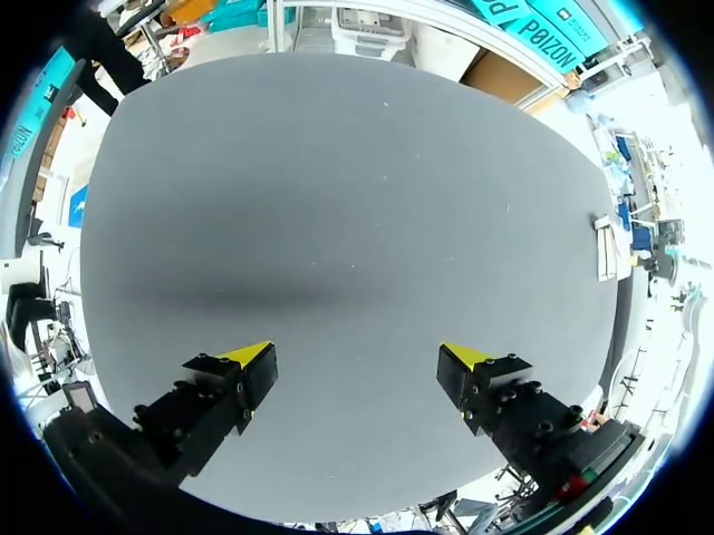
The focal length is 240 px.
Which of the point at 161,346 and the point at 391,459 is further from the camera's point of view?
the point at 391,459

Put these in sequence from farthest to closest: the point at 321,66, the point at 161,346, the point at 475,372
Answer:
the point at 321,66 > the point at 161,346 > the point at 475,372

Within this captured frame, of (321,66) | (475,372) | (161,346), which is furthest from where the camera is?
(321,66)

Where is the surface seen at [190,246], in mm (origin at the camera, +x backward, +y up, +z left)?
(-191, 19, 164)

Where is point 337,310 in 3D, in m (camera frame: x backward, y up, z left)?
(-0.218, -0.042, 0.018)

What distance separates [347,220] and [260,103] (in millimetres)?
173

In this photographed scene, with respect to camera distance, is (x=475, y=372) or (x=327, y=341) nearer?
(x=475, y=372)

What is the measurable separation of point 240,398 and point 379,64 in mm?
369

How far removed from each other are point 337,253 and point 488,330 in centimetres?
20.5

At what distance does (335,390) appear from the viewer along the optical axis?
21.7 cm

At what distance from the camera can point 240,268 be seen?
0.202m

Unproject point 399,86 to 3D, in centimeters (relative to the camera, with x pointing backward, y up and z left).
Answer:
(-23.5, 23.0, -5.6)

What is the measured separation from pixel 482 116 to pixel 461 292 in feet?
0.853

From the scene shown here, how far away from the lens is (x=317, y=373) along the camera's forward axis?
214 mm

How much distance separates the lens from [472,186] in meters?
0.250

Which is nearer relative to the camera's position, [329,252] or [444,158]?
[329,252]

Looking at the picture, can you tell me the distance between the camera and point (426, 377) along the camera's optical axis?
9.30 inches

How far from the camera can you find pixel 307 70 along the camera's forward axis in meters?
0.214

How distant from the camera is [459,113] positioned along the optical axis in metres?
0.252

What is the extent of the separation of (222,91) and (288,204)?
18.4cm

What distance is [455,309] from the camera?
243mm

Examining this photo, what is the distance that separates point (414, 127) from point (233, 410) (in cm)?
29.7

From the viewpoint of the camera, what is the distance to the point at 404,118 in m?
0.235
